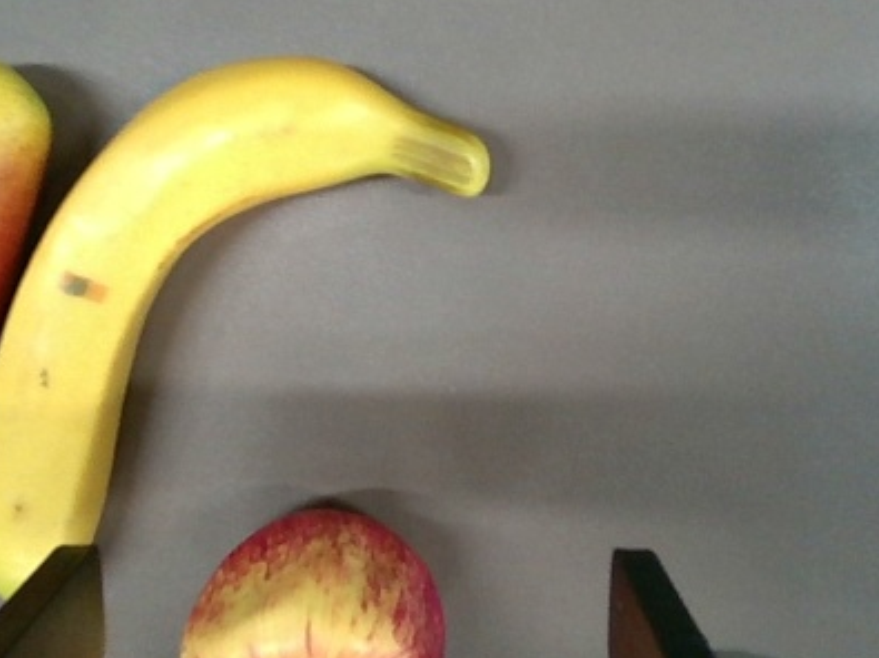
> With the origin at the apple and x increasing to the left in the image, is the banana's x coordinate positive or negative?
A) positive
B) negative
A) positive
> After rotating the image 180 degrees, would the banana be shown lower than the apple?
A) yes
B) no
A) yes
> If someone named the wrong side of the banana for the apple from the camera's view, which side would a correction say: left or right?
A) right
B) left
A) right
